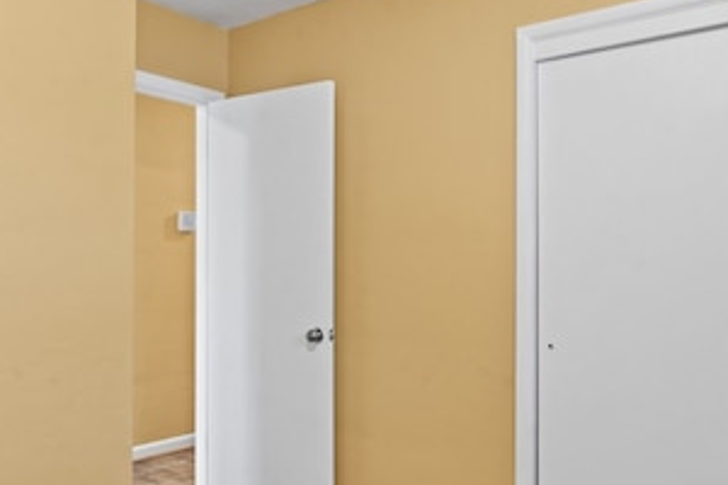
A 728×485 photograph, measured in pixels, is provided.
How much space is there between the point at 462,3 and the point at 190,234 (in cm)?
299

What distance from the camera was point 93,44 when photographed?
2632 mm

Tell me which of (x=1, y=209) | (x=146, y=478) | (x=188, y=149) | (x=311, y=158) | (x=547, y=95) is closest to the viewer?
(x=1, y=209)

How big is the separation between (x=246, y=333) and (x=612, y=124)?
2032 mm

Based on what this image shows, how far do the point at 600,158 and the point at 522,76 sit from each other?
0.45 meters

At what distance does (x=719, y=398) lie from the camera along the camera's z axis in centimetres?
236

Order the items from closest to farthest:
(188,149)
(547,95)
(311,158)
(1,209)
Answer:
(1,209)
(547,95)
(311,158)
(188,149)

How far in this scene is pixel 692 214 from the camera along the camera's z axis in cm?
244

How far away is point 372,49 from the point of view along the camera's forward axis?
3332mm

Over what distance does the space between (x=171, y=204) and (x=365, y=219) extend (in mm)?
2319

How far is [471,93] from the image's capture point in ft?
9.84

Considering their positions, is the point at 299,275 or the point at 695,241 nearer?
the point at 695,241

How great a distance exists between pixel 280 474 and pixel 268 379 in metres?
0.46

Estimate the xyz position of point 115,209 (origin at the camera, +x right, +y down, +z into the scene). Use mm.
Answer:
(-905, -115, 2683)

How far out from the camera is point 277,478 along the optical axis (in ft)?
11.5

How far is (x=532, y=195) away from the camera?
279 centimetres

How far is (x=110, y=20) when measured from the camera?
8.82 ft

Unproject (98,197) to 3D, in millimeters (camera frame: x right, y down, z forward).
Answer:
(-947, -156, 2631)

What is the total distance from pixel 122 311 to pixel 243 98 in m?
1.43

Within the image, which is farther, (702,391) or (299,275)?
(299,275)

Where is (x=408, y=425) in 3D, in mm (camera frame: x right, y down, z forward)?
(203, 815, 3160)

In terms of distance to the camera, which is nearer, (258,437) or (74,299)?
(74,299)

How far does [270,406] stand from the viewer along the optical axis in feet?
11.7
